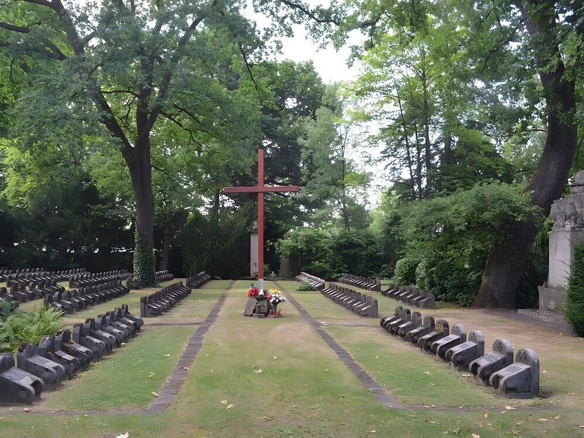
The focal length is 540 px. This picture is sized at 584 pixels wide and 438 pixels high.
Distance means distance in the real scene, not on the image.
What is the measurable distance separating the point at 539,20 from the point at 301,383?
5.27 metres

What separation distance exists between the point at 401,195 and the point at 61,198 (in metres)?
22.7

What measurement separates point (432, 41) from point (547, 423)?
69.2 ft

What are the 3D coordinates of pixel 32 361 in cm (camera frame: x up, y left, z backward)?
(-183, 332, -684)

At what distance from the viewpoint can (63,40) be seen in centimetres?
2329

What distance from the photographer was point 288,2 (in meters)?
18.8

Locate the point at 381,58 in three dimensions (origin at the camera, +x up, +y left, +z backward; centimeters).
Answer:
(850, -470, -2858)

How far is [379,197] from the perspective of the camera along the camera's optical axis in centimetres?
5014

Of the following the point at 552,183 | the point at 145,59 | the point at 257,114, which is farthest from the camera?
the point at 257,114

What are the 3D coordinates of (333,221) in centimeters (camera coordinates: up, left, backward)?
(-17, -338, -4442)

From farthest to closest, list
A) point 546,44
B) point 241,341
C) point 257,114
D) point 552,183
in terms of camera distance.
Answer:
point 257,114, point 552,183, point 546,44, point 241,341

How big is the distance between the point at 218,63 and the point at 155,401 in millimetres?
18403

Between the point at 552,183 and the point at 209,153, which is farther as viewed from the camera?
the point at 209,153

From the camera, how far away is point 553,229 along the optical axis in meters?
14.7

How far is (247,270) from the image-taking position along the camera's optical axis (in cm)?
3707

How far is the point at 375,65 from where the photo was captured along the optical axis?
28796mm

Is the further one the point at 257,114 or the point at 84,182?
the point at 84,182

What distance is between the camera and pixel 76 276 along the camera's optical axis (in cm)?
2546

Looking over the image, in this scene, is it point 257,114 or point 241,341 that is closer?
point 241,341

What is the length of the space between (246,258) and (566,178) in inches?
934

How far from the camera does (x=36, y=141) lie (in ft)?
62.6

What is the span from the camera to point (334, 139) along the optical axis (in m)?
39.3

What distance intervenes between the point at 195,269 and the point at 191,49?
62.0 ft
